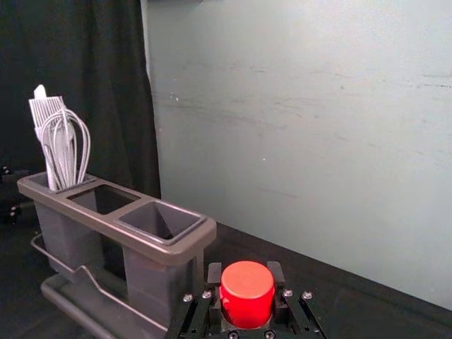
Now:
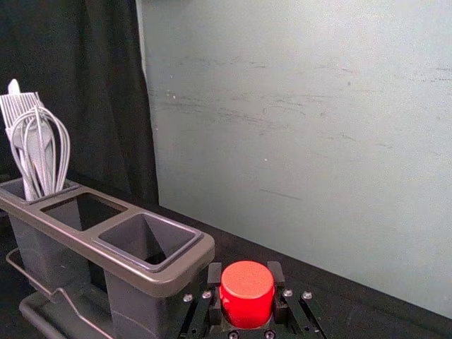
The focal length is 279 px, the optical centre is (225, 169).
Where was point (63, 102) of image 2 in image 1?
[71, 103]
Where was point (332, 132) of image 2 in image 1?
[326, 133]
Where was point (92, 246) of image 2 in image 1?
[115, 226]
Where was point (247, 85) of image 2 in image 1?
[247, 88]
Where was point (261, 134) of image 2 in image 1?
[260, 135]
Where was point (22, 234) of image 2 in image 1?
[47, 220]
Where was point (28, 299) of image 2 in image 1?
[48, 281]
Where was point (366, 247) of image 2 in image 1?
[359, 242]
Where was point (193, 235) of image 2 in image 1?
[198, 218]
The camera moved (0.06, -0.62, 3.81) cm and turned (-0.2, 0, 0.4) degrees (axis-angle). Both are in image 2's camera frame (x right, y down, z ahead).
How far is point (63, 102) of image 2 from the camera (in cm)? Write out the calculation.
In image 1: (71, 103)
Lens distortion: small
Corrected for the turn = (71, 103) rotated by (0.2, 0, -0.4) degrees = (70, 103)
Shift in x = 70 - 63 = 7 px, too small to triangulate
Estimated depth ~ 78.9 cm
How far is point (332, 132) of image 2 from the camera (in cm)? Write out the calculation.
In image 1: (326, 133)
Lens distortion: small
Corrected for the turn = (326, 133) rotated by (0.2, 0, -0.4) degrees = (326, 131)
Shift in x = 326 - 332 = -6 px, too small to triangulate
Estimated depth ~ 62.8 cm
